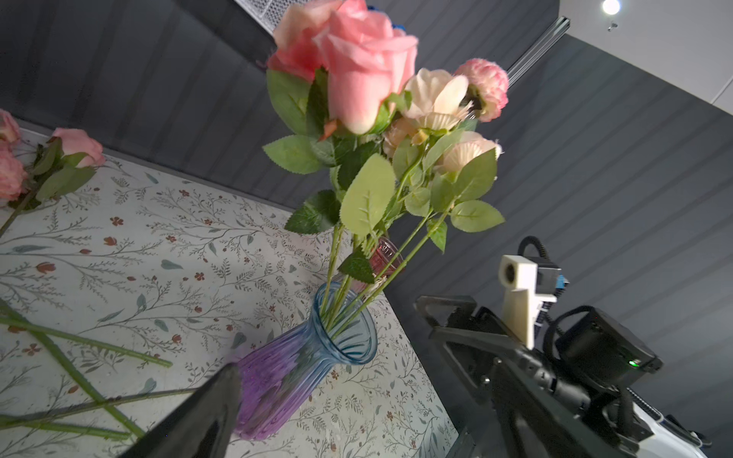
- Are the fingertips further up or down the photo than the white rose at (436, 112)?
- Down
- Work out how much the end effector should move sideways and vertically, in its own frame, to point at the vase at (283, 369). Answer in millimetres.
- Left 99 millimeters, then down 198 millimeters
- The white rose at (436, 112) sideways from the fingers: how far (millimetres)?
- Right 71 millimeters
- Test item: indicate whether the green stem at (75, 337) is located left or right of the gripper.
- Left
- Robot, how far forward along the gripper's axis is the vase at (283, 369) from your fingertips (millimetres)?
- 150 millimeters
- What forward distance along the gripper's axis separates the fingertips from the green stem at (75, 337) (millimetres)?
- 151 millimeters
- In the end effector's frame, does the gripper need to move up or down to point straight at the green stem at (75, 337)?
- Down
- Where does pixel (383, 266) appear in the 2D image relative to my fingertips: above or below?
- Above
